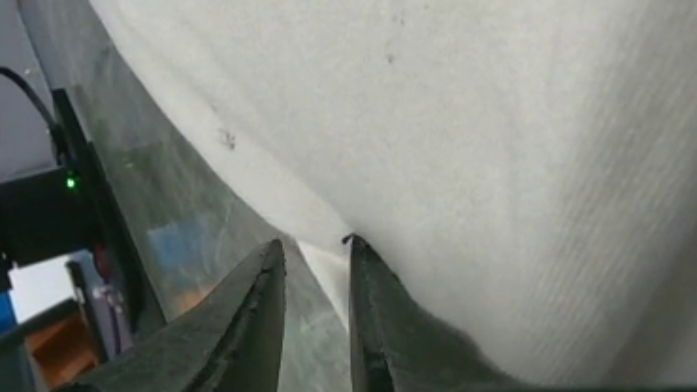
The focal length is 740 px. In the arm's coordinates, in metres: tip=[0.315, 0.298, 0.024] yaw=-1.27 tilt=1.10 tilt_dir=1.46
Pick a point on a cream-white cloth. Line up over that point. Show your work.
Cream-white cloth: pixel (547, 6)
Going straight down, the gripper lands at: (327, 256)
Offset right in the picture ≈ 0.058 m
Offset up in the picture ≈ 0.068 m
Picture right, in the arm's axes = (cos(yaw), sin(yaw)) = (cos(-1.27), sin(-1.27)) = (0.296, -0.955)
Picture up, in the arm's axes = (-sin(yaw), cos(yaw)) = (0.955, 0.296)
Move = offset right × picture right + offset up × picture up = 0.058 × (0.296, -0.955) + 0.068 × (0.955, 0.296) = (0.082, -0.035) m
Target = tip + move = (0.315, 0.298) + (0.082, -0.035) = (0.397, 0.263) m
Distance to move = √(0.082² + (-0.035)²) = 0.089 m
Lined up already (within 0.02 m)? 0.089 ≥ 0.02, so no
